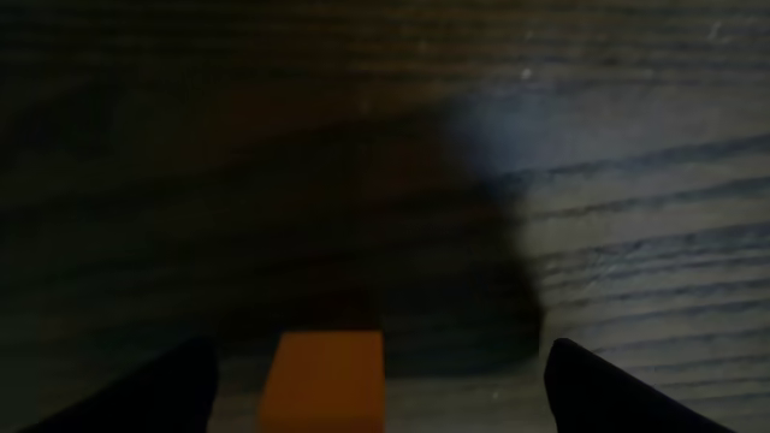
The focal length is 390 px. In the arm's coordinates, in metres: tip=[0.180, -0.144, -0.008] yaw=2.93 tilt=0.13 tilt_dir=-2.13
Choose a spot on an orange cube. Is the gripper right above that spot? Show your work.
Orange cube: pixel (321, 384)
Spot straight below the gripper: (378, 355)
Gap right in the image: about -0.012 m
Gap up in the image: about 0.006 m (as if seen from straight overhead; perspective puts the point's pixel below the landing spot)
Image right, in the arm's axes = (cos(yaw), sin(yaw)) = (cos(2.93), sin(2.93)) = (-0.978, 0.210)
Image up, in the arm's axes = (-sin(yaw), cos(yaw)) = (-0.210, -0.978)
Move = gap right * image right + gap up * image up = -0.012 * (-0.978, 0.210) + 0.006 * (-0.210, -0.978) = (0.010, -0.008) m
Target = tip + move = (0.180, -0.144) + (0.010, -0.008) = (0.190, -0.152) m
Length of the move = sqrt(0.010^2 + (-0.008)^2) = 0.013 m
Lined up (within 0.02 m)? 0.013 < 0.02, so yes
